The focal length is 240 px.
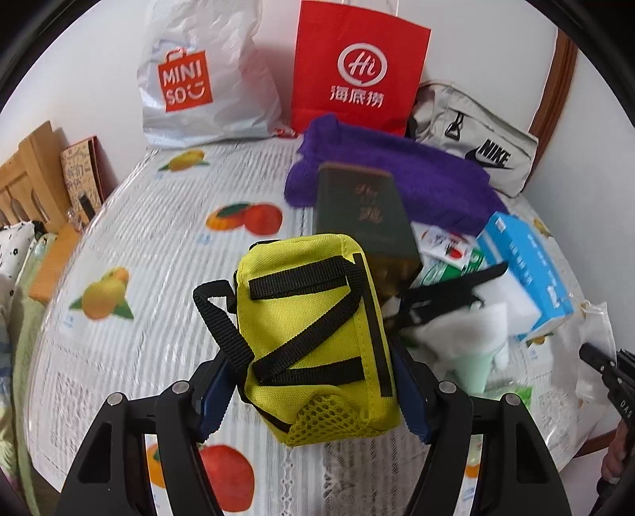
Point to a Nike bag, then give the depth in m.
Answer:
(476, 143), 0.355 m

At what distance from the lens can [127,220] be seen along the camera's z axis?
233 millimetres

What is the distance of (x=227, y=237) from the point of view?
9.17 inches

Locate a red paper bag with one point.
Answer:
(357, 67)

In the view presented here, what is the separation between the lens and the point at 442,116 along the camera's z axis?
361 mm

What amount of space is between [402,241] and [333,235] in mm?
70

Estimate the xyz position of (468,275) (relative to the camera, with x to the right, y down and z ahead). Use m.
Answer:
(0.141, -0.001, 0.190)

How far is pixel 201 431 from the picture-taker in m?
0.062

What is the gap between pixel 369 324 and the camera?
0.104 metres

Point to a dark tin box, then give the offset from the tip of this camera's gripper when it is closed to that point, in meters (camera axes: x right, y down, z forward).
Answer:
[363,214], offset (0.038, -0.081, 0.049)

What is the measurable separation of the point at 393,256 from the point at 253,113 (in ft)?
1.084

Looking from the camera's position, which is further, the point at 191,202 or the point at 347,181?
the point at 191,202

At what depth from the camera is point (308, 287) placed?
0.118 metres

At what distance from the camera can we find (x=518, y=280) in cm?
20.5

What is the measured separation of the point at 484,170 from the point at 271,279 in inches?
20.47

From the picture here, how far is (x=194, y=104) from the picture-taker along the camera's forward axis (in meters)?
0.262

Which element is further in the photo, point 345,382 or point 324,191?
point 324,191

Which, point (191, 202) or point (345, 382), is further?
point (191, 202)

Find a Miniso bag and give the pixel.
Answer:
[198, 75]

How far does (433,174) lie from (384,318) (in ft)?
1.039

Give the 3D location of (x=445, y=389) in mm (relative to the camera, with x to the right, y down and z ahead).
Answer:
(46, 40, 70)
